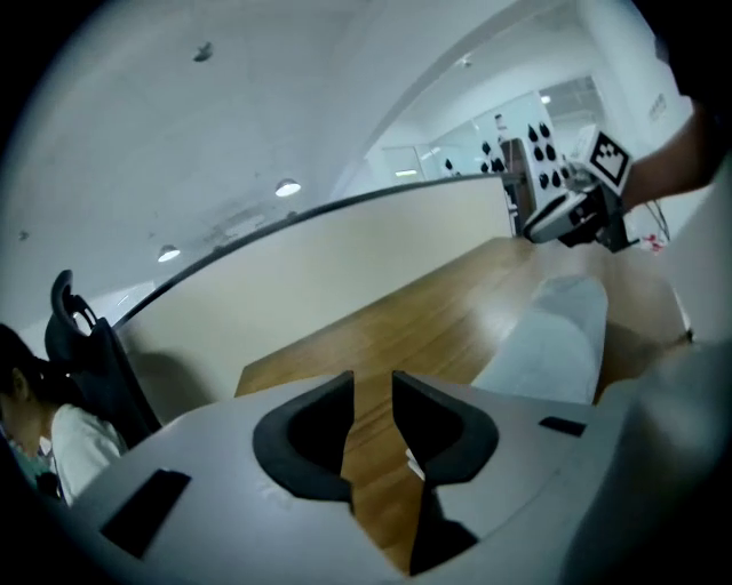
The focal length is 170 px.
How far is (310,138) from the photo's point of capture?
2742 millimetres

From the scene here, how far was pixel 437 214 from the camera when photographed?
19.24 inches

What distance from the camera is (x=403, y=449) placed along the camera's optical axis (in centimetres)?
13.3

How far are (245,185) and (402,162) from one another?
357.6cm

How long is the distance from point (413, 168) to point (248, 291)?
13.158ft

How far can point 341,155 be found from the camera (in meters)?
2.754

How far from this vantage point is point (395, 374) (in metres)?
0.098

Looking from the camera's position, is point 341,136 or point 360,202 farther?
point 341,136

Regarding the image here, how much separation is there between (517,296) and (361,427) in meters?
0.338

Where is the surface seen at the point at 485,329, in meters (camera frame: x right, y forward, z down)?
(0.180, 0.235, 0.061)

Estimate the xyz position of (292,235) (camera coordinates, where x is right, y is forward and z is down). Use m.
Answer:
(-0.173, 0.355, -0.122)

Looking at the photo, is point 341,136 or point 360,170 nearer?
point 341,136

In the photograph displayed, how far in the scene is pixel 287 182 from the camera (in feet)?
9.488

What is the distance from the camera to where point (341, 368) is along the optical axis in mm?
271

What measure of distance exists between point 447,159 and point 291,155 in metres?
3.341

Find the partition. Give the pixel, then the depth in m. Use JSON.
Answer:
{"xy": [343, 274], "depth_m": 0.418}

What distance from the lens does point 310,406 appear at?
0.198 feet

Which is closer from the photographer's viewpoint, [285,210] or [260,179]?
[260,179]
